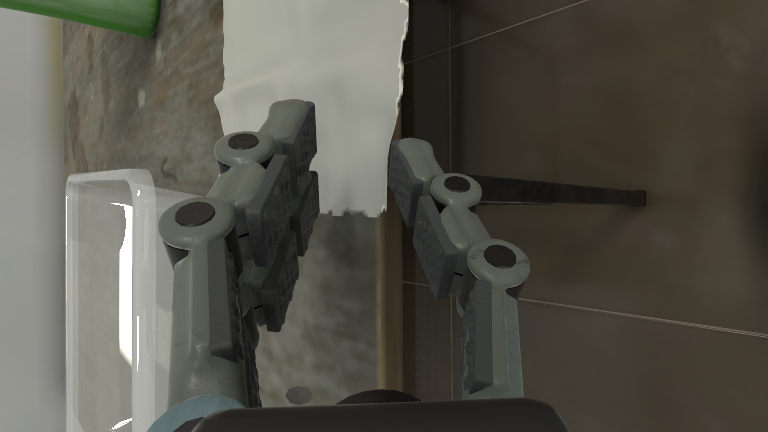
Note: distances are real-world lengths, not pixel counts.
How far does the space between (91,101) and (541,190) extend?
0.546m

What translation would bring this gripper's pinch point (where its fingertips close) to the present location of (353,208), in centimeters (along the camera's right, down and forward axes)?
(-0.2, 1.1, 2.5)

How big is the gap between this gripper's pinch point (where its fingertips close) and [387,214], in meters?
0.026

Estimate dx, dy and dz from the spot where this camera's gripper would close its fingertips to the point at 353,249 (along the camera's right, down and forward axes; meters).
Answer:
(-0.002, 0.028, 0.027)

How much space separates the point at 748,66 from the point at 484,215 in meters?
0.528

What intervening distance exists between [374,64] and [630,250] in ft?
2.574

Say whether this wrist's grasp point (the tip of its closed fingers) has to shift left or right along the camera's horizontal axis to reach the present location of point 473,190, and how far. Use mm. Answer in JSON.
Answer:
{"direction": "right", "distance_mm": 36}

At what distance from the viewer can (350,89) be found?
167 mm

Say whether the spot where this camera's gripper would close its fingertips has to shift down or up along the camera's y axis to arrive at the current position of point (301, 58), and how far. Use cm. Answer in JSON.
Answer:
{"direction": "up", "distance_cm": 5.7}

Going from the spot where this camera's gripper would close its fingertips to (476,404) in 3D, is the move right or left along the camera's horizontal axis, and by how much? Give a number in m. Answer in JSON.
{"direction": "right", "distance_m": 0.018}

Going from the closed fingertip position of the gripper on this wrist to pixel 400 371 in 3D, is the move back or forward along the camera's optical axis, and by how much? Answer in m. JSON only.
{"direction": "forward", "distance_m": 0.023}

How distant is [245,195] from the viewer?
0.314 feet

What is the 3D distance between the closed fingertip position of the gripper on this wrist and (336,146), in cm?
3.7

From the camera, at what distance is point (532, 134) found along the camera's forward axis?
92.2 centimetres

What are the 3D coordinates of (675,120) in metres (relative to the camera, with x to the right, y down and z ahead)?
(0.498, -0.163, 0.736)

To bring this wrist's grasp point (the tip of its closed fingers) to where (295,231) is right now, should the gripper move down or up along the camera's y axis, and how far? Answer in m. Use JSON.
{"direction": "down", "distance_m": 0.019}

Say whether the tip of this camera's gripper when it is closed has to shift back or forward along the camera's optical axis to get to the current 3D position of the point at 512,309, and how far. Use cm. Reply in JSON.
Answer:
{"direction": "back", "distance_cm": 4.7}

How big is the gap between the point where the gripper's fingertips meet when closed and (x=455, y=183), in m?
0.037

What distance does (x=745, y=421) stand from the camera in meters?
0.673

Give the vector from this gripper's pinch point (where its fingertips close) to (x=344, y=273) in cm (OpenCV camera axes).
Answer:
(-0.6, 3.8, 3.1)
